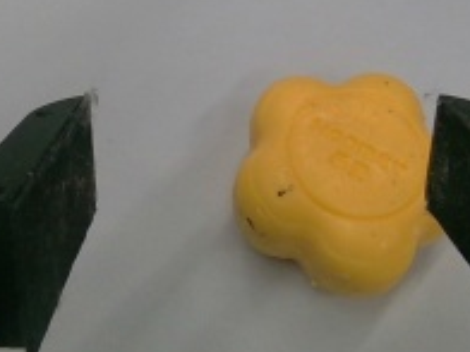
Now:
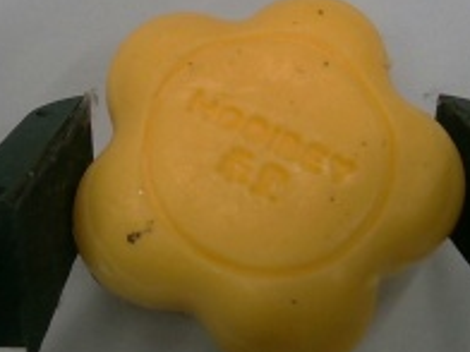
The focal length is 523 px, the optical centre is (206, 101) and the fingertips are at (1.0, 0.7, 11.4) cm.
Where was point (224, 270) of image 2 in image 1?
[329, 217]
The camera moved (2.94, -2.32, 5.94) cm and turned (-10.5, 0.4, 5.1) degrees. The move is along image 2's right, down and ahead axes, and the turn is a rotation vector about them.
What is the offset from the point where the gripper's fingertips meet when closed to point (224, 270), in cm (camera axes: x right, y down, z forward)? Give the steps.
Match in image 1: (329, 217)
Lens distortion: small
With the camera's turn undone = (329, 217) rotated by (10.5, -0.4, -5.1) degrees = (328, 108)
Disparity in y = 108 - 270 = -162 px
Pixels from centre = 108 - 101 = 7 px
Depth = (focal length * move down - pixels from centre * move ahead) / disparity = (523 * (-2.32) - 7 * 5.94) / (-162) = (-1213.36 - 41.58) / (-162) = -1254.94 / (-162) = 7.7 cm
Right of the camera = (x - centre x) * depth / focal length = (224 - 206) * 7.7 / 523 = 0.3 cm
Down from the camera = (y - centre y) * depth / focal length = (270 - 101) * 7.7 / 523 = 2.5 cm
Offset = (right, down, depth) - fingertips = (0.3, 2.5, 7.7) - (1.0, 0.7, 11.4) = (-0.7, 1.8, -3.7) cm
Between the fingers? maybe
